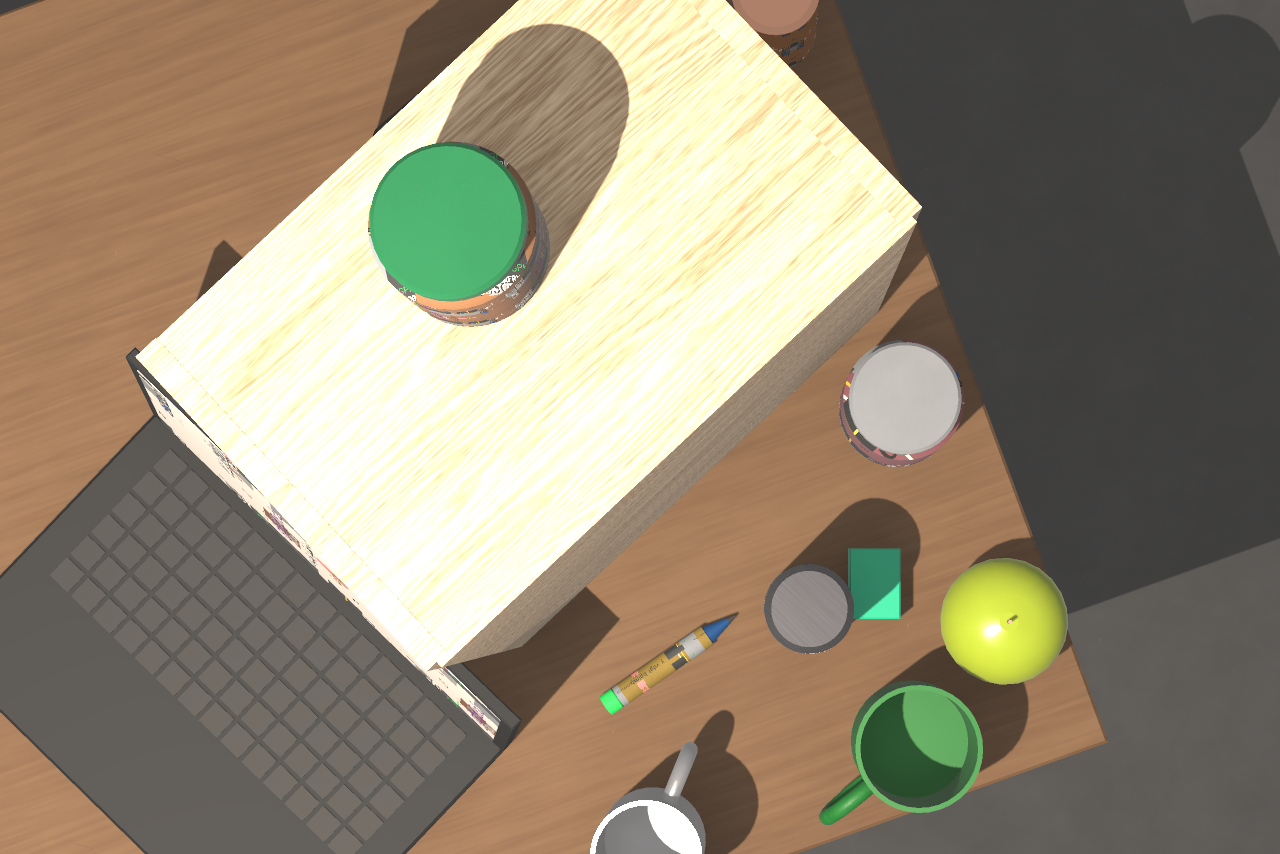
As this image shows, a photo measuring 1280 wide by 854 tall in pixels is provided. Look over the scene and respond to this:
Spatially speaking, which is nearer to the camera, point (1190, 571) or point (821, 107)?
point (821, 107)

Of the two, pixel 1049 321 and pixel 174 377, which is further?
pixel 1049 321

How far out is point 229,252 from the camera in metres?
1.911

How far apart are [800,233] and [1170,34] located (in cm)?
130.4

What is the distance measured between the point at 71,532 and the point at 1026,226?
1.049m

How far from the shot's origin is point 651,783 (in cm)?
188.2

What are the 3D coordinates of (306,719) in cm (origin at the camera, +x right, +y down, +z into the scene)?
(-21.1, 18.5, 188.0)

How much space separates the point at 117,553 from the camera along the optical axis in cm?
189.0

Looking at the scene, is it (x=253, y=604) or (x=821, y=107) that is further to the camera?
(x=253, y=604)

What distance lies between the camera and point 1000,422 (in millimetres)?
2622

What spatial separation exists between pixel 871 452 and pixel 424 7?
417 mm

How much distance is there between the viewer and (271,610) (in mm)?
1885

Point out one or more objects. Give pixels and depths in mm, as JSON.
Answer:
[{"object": "jar", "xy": [459, 234], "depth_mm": 1309}, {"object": "mug", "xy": [910, 751], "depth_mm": 1873}]

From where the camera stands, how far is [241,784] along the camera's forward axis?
188.0 centimetres

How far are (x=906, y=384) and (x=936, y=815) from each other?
0.925 meters

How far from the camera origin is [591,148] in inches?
56.05

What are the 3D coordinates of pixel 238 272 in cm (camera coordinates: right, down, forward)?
(-19.3, -7.4, 142.7)

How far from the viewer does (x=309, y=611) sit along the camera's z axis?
188.4 cm
